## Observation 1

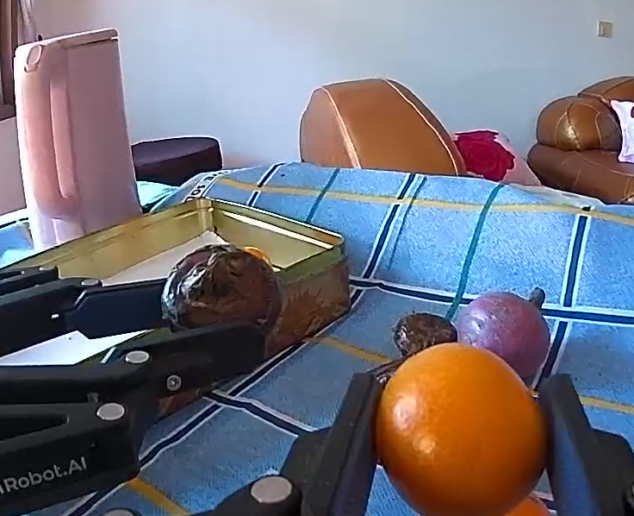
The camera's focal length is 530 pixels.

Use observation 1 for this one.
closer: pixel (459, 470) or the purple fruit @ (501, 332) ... pixel (459, 470)
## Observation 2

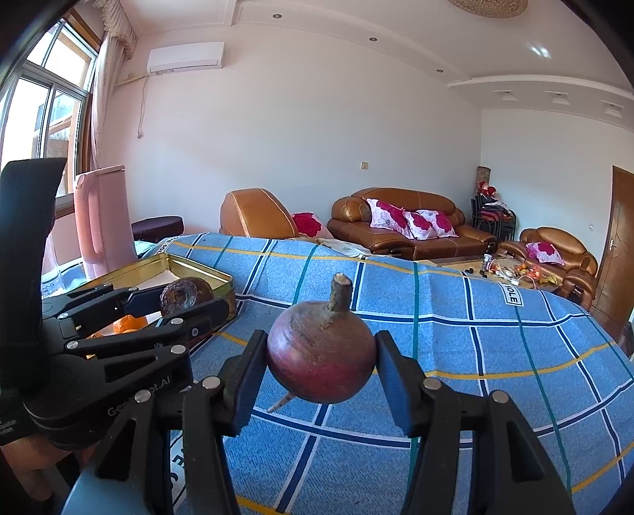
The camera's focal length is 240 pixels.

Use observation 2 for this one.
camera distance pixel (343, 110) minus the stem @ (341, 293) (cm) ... 223.1
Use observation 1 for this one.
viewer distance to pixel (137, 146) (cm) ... 242.6
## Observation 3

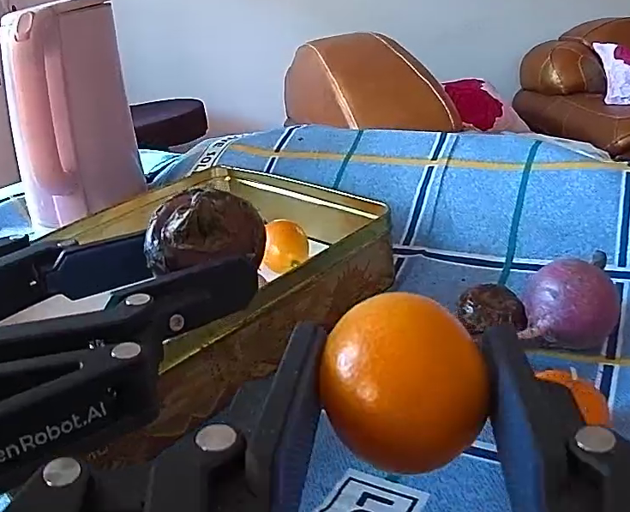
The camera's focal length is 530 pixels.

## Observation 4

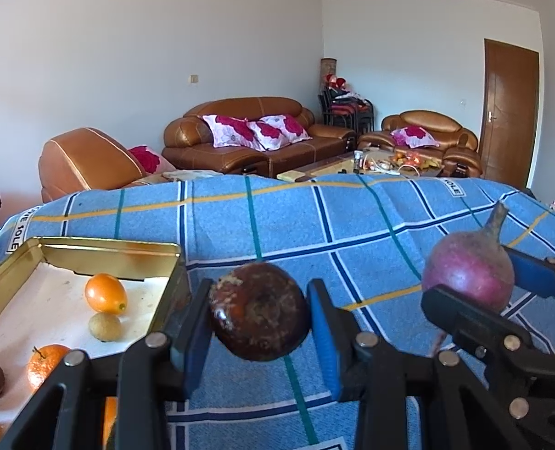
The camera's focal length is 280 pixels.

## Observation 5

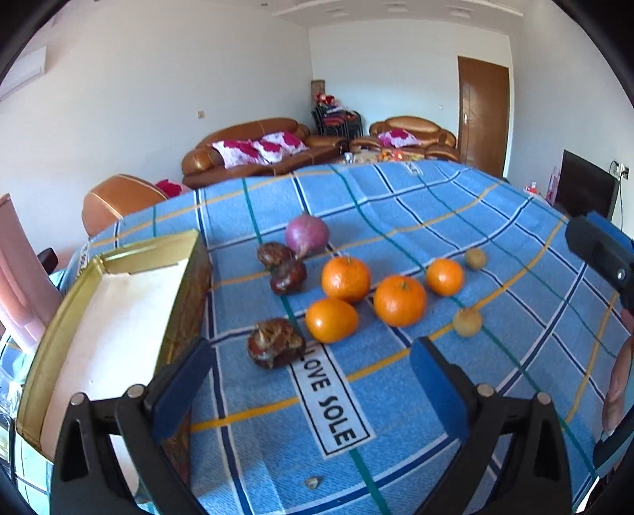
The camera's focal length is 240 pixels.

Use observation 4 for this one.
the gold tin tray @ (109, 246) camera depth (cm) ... 23.3
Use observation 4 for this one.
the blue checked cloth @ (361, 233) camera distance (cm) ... 30.8
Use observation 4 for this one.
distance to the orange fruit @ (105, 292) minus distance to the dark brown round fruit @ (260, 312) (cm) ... 9.5
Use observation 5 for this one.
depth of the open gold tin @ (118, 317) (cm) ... 22.1
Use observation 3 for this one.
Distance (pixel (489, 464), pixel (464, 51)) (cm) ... 260.5
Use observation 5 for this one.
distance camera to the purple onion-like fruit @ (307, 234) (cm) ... 26.8
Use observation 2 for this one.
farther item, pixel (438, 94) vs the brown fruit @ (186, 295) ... pixel (438, 94)
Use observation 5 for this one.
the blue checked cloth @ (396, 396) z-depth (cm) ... 14.9
